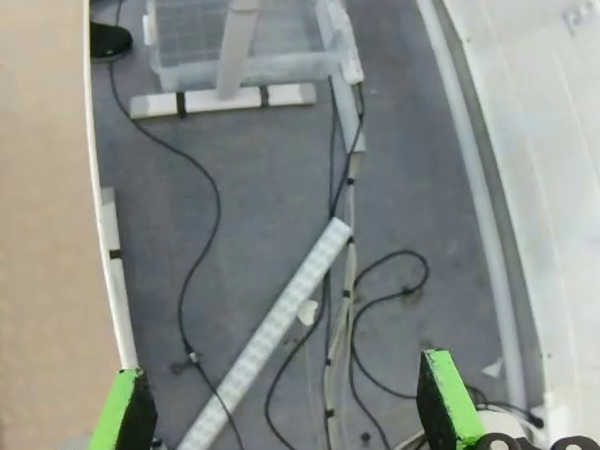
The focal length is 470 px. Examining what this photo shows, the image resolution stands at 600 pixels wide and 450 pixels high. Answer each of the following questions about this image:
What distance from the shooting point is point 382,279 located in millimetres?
1268

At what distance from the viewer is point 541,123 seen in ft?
3.740

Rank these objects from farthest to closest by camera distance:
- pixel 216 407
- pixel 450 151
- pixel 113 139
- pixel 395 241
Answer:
pixel 450 151
pixel 395 241
pixel 113 139
pixel 216 407

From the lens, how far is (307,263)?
122.8cm

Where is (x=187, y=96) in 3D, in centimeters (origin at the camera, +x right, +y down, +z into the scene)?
(-30.1, -34.6, 122.3)

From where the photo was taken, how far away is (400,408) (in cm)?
119.8

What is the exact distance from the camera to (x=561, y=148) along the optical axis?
1083mm

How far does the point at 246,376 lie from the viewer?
1143 mm

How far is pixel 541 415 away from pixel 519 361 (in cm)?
18.1

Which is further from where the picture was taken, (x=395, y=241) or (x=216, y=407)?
(x=395, y=241)

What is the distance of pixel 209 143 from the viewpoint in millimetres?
1249

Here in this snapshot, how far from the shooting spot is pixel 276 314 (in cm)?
118.8

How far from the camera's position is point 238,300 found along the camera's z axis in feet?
3.888

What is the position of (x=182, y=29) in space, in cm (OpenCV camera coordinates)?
(-34.5, -57.6, 129.4)

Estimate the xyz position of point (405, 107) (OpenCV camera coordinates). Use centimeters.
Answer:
(32.1, -35.9, 140.0)

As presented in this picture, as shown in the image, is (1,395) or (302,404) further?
(302,404)

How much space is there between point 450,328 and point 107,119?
1.113 meters

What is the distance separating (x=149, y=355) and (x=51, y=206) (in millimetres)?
912

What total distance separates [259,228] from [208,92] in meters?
0.394

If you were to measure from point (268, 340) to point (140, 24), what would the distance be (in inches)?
38.55

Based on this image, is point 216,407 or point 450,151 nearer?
point 216,407

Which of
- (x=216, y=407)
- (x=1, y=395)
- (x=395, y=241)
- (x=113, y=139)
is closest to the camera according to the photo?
(x=1, y=395)

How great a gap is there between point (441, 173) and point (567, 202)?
40.3cm
